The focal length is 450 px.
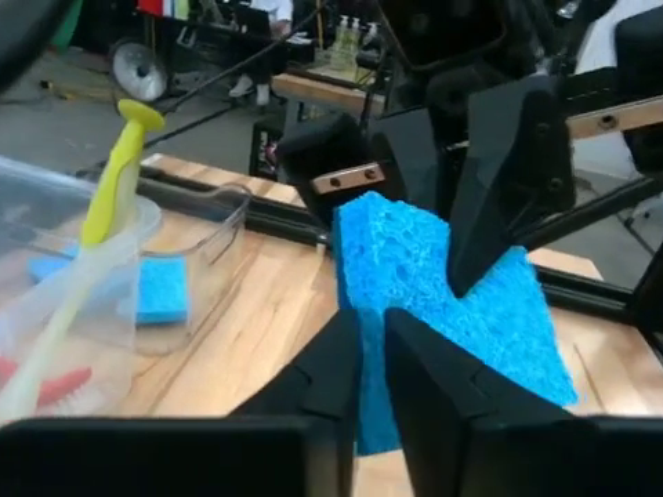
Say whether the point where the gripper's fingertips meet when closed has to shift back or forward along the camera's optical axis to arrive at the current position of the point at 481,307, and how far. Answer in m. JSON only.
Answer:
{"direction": "forward", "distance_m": 0.028}

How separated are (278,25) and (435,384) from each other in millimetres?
4073

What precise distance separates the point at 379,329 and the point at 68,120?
153.46 inches

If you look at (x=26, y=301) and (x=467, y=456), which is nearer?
(x=467, y=456)

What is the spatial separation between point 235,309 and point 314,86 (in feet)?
4.746

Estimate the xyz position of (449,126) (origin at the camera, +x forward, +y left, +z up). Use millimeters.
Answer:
(183, -48, 50)

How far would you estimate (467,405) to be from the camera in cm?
6.1

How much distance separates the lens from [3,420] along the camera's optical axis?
0.744 feet

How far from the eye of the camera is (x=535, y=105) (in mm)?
157

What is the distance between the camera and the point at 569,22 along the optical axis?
0.183 metres

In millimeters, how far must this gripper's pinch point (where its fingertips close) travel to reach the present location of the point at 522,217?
79

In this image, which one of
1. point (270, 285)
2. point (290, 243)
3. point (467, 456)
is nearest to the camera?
point (467, 456)

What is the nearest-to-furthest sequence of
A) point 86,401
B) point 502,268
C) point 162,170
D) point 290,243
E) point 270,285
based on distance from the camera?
point 502,268 < point 86,401 < point 270,285 < point 290,243 < point 162,170

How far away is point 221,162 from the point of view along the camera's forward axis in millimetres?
3135

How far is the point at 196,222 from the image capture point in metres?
0.598

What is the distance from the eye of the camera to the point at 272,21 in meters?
3.670

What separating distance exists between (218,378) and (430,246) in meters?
0.283

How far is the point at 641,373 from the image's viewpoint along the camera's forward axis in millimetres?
476

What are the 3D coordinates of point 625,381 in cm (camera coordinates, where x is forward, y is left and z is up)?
(45.8, -30.5, -13.8)

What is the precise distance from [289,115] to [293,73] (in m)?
0.230

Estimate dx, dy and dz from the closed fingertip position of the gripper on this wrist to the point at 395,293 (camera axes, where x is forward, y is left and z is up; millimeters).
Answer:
(8, -6, 8)

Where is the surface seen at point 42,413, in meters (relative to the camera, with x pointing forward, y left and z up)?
(0.257, 0.168, -0.096)

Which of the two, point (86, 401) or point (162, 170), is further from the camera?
point (162, 170)

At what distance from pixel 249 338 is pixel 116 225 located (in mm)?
183

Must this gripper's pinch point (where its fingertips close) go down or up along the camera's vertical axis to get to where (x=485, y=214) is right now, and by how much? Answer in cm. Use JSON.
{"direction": "up", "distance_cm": 3.1}

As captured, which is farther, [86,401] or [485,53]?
[86,401]

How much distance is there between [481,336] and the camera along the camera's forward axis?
132 mm
